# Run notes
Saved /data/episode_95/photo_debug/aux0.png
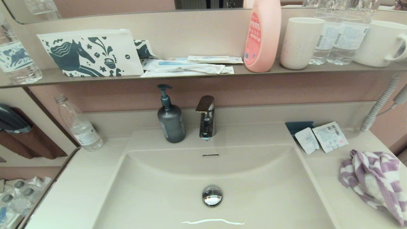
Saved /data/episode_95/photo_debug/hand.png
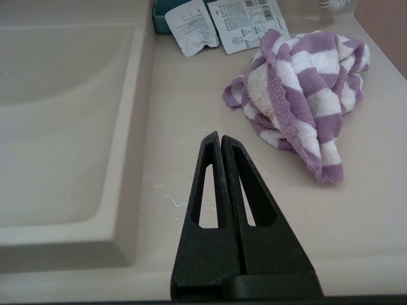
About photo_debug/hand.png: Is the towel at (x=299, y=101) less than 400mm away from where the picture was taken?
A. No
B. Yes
B
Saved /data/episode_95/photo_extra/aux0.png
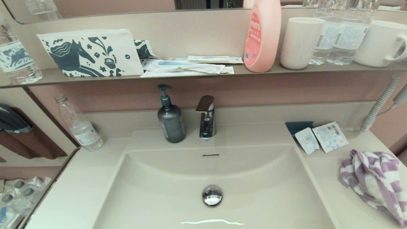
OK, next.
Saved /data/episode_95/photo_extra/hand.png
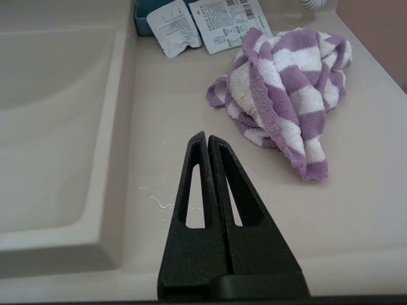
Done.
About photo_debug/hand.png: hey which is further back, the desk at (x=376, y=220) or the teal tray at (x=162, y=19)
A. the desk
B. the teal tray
B
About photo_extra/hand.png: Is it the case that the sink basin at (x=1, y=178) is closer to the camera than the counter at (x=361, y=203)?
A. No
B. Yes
A
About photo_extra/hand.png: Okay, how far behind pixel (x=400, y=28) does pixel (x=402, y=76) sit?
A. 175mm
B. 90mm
B
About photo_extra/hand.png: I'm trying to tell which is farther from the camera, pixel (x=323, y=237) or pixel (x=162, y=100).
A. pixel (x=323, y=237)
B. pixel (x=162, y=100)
B
